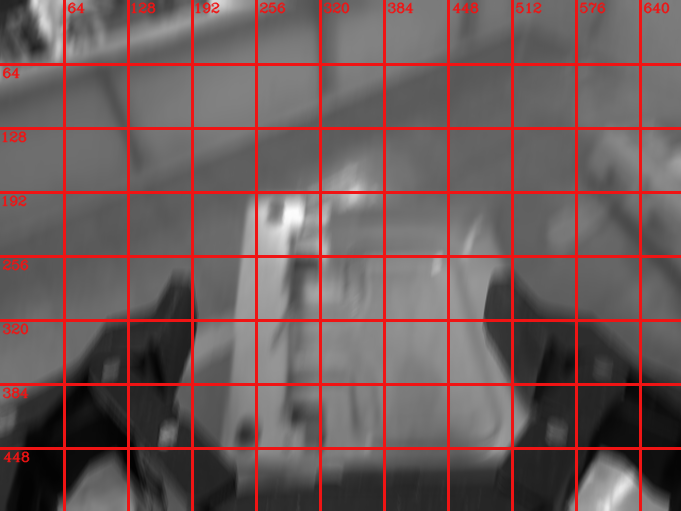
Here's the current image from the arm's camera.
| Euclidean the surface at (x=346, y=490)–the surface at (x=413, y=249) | 257 millimeters |
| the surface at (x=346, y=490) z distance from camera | 72 millimeters |
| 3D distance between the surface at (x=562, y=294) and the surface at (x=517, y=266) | 34 millimeters |
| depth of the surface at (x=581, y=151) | 423 millimeters |
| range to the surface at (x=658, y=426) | 99 millimeters |
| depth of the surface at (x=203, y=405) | 266 millimeters |
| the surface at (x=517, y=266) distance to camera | 337 millimeters |
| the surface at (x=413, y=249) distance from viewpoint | 322 millimeters |
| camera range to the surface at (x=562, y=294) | 321 millimeters |
